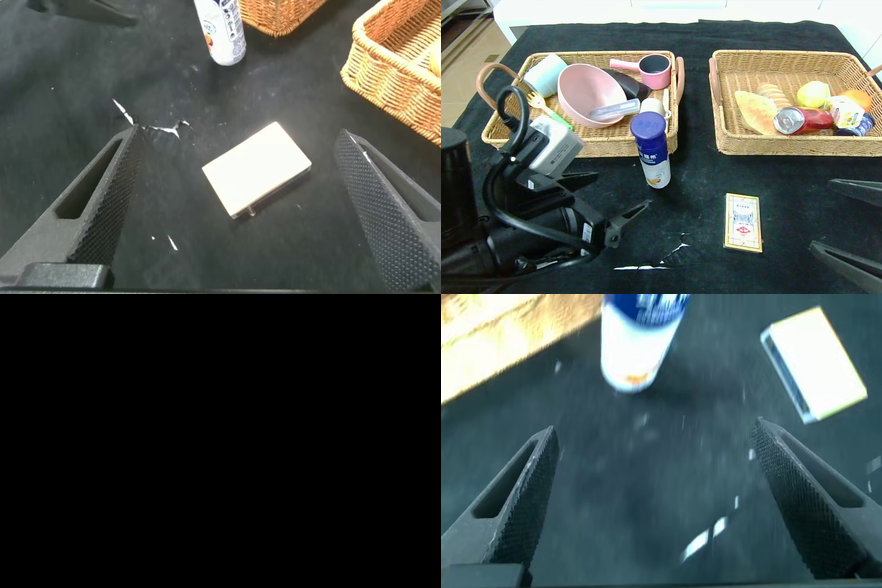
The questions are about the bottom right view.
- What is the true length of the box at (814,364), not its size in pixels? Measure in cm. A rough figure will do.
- 10 cm
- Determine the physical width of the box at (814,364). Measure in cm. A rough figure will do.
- 7 cm
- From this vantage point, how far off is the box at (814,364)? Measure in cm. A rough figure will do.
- 25 cm
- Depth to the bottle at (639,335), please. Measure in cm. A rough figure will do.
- 15 cm
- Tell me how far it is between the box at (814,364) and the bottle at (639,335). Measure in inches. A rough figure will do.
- 8 in
